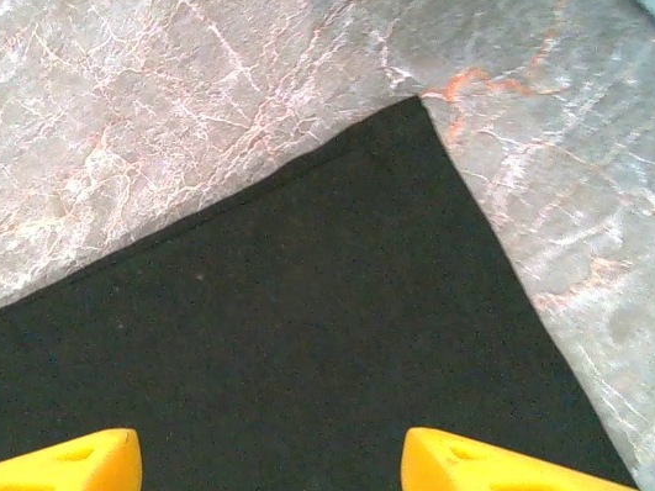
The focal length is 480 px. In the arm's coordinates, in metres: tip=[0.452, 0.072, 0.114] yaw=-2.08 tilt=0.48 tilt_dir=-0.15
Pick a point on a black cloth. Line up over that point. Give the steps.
Black cloth: at (342, 307)
Going straight down, the gripper lands at: (313, 360)
Offset right in the picture ≈ 0.012 m
Offset up in the picture ≈ 0.020 m
Picture right, in the arm's axes = (cos(yaw), sin(yaw)) = (cos(-2.08), sin(-2.08)) = (-0.487, -0.873)
Picture up, in the arm's axes = (-sin(yaw), cos(yaw)) = (0.873, -0.487)
Move = offset right × picture right + offset up × picture up = 0.012 × (-0.487, -0.873) + 0.020 × (0.873, -0.487) = (0.012, -0.020) m
Goal = tip + move = (0.452, 0.072) + (0.012, -0.020) = (0.464, 0.052) m
Distance to move = √(0.012² + (-0.020)²) = 0.023 m
Already lined up (within 0.02 m)? 0.023 ≥ 0.02, so no
